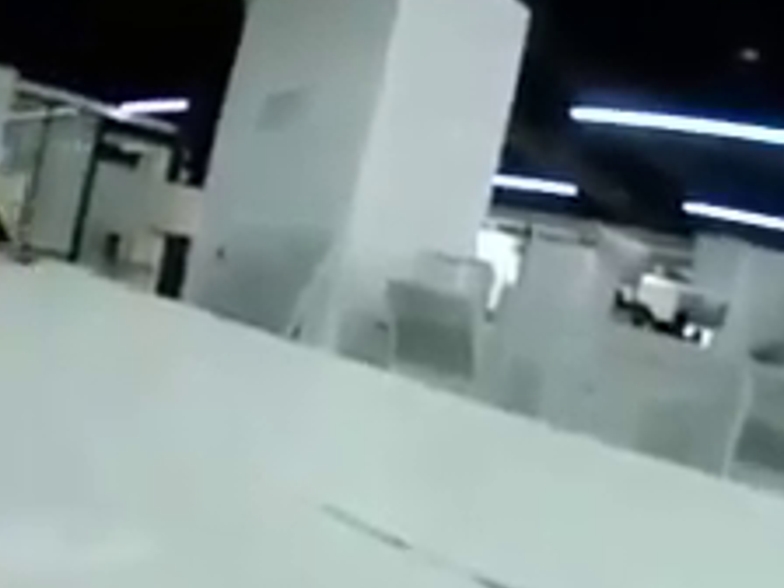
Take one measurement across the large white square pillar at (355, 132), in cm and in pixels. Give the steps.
Real span ≈ 126.2 cm
Edge pixels: (226, 103), (495, 164)
Apparent span = √((495 − 226)² + (164 − 103)²) = 276 px
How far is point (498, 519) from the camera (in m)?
0.521
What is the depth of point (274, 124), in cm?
302.9
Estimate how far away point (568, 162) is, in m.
4.879
